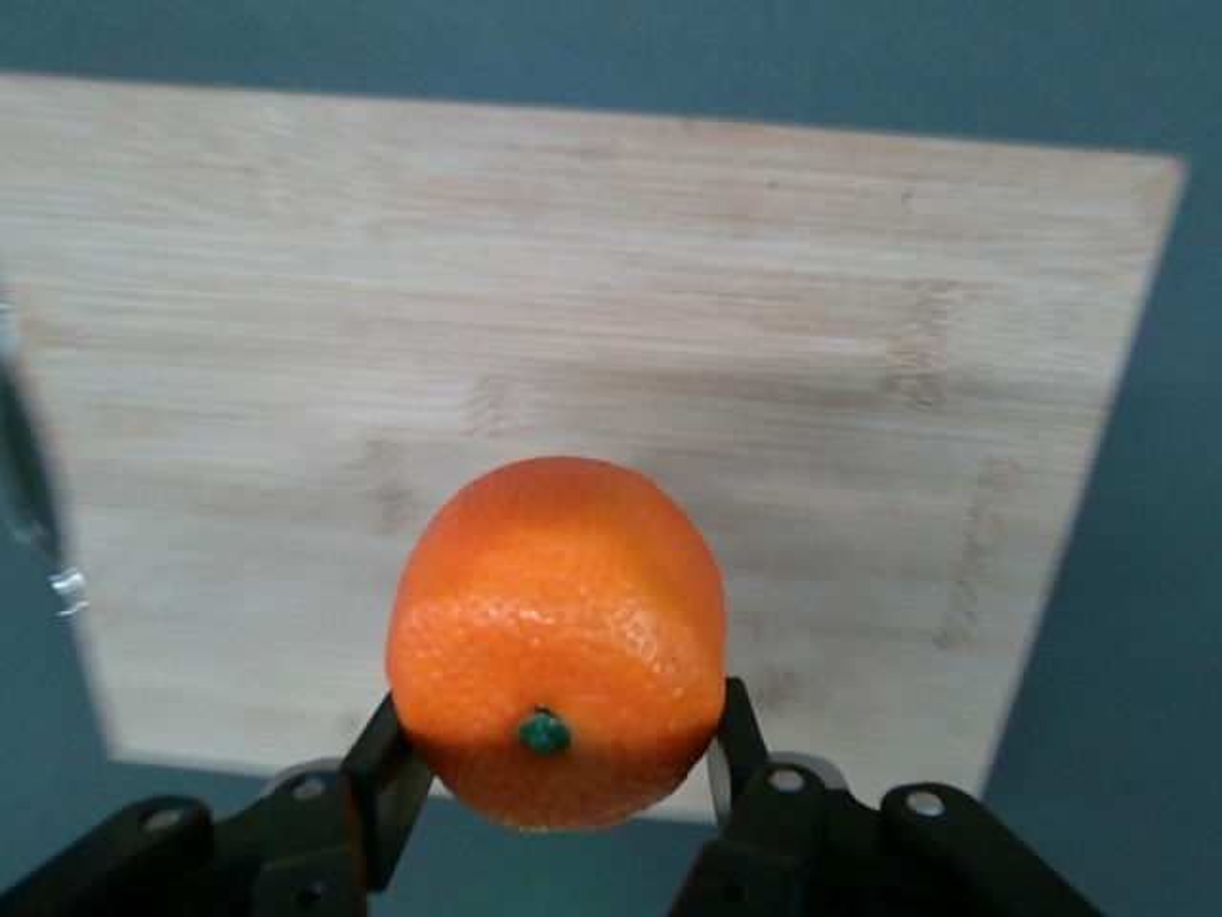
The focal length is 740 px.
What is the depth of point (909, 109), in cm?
19.7
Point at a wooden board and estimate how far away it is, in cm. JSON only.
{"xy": [575, 325], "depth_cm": 21.3}
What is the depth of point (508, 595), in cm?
12.4
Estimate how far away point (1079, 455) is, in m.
0.218
